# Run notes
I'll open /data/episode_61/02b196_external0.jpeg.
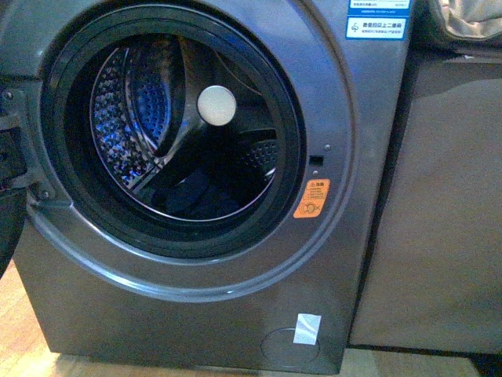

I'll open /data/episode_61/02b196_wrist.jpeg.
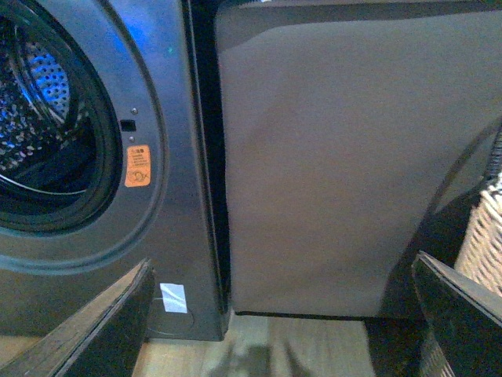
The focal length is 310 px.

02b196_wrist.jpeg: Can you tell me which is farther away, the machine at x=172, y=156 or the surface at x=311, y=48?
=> the machine at x=172, y=156
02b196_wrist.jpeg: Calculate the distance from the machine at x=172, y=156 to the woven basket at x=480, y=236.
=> 33.1 centimeters
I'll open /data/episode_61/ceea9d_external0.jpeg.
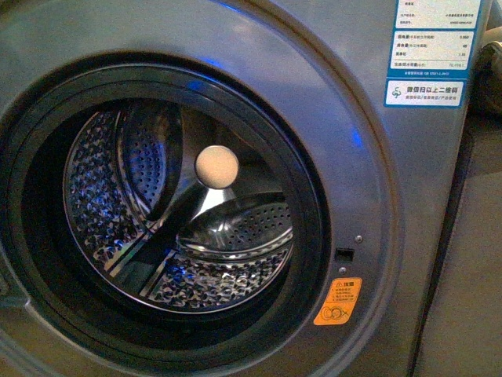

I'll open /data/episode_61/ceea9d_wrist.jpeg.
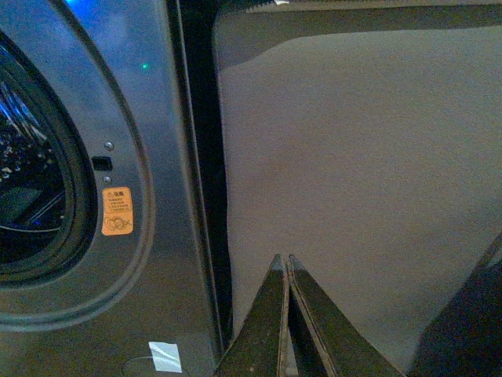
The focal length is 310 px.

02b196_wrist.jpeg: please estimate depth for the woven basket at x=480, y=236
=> 31.3 centimeters
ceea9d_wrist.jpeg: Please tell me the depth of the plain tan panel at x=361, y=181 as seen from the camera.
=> 29.8 centimeters
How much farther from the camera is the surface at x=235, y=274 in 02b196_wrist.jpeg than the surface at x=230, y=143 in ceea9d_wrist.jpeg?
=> 18.1 centimeters
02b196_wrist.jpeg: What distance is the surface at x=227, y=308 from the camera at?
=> 54.3 centimeters
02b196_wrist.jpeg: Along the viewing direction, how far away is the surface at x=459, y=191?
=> 31.4 centimeters
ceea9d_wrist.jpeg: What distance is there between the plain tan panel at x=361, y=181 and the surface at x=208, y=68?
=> 17.7 centimeters
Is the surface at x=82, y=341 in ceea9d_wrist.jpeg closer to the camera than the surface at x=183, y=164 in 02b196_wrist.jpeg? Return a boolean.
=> false
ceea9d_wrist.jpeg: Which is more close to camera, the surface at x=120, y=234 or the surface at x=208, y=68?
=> the surface at x=208, y=68
